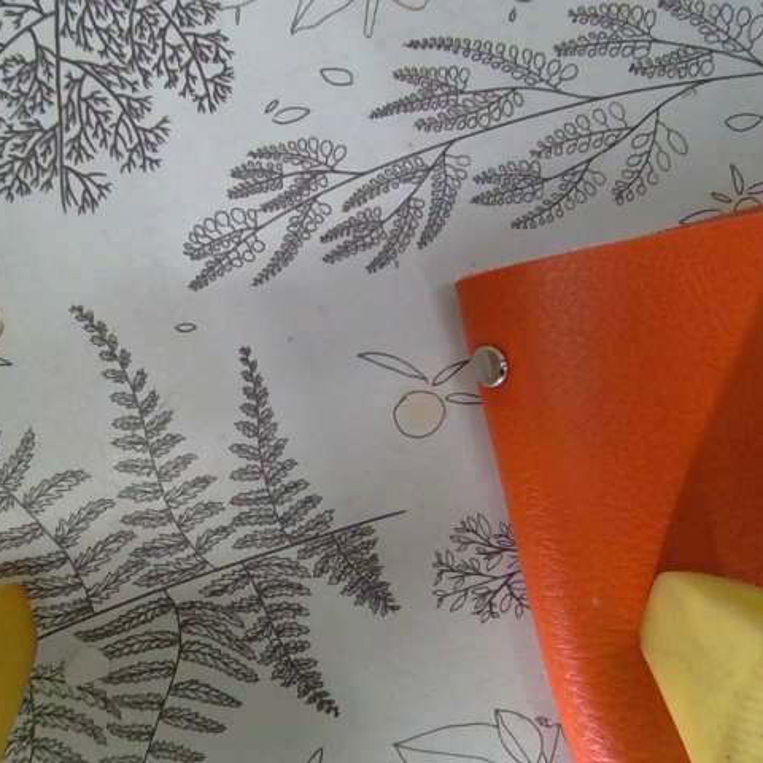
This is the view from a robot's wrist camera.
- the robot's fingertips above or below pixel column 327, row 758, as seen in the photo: above
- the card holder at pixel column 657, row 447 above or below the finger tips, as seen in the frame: above
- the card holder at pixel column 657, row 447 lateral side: right
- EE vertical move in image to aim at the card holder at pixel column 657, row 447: up
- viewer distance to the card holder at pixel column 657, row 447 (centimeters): 9.0
